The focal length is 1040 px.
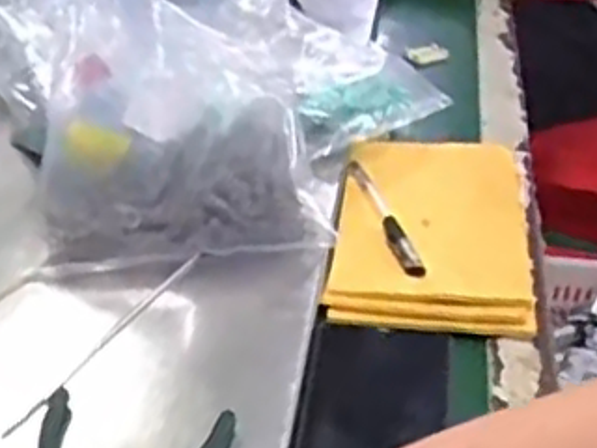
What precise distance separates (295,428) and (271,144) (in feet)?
0.698

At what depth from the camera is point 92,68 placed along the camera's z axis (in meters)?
0.706

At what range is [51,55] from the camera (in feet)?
2.298

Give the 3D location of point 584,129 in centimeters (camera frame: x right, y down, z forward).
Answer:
(44.2, -14.6, 157.5)

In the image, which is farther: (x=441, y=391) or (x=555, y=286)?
(x=555, y=286)

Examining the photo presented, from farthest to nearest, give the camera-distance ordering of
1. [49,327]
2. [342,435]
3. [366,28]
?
[366,28] > [49,327] > [342,435]

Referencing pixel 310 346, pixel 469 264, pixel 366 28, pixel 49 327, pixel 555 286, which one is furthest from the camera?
pixel 555 286

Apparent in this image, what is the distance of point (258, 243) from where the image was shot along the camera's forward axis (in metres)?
0.647

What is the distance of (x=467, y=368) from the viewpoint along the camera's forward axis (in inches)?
23.20

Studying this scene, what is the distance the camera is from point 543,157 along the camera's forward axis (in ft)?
5.326

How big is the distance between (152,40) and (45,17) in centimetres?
7.1

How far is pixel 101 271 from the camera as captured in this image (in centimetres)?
62.5

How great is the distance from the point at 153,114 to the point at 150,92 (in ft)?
0.053

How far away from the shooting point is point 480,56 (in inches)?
41.63

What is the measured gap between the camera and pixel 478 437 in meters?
0.283

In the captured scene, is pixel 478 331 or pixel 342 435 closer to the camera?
pixel 342 435

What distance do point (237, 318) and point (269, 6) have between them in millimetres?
208

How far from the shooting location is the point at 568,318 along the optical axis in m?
1.516

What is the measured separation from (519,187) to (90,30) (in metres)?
0.326

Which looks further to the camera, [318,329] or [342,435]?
[318,329]

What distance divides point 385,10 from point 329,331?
0.577m

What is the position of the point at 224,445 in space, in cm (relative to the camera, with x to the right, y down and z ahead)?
(-3.5, 10.7, 50.6)

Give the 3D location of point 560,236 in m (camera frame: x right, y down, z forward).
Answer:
(0.516, 0.024, 2.014)
